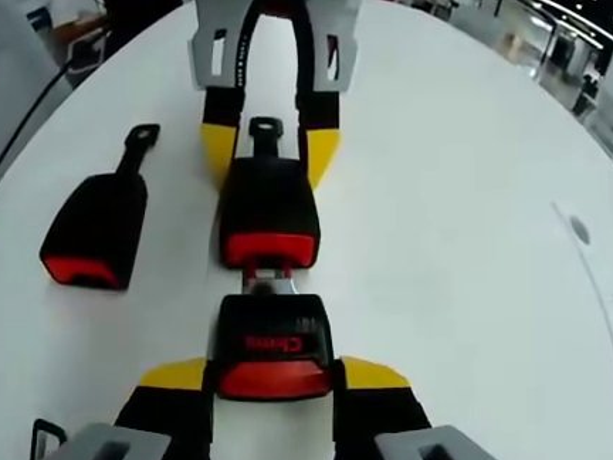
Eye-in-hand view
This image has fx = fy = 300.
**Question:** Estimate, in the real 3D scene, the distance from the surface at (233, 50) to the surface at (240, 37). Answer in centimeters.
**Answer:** Approx. 0.8cm.

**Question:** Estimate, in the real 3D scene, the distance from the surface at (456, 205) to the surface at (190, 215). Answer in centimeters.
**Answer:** Approx. 20.6cm.

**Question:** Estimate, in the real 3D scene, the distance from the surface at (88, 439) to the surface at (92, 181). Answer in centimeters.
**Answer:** Approx. 16.4cm.

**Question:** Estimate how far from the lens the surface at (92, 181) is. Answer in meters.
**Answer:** Approx. 0.156m.

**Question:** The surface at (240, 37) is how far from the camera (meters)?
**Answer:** Approx. 0.138m.

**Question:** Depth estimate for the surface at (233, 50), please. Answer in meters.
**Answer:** Approx. 0.141m.

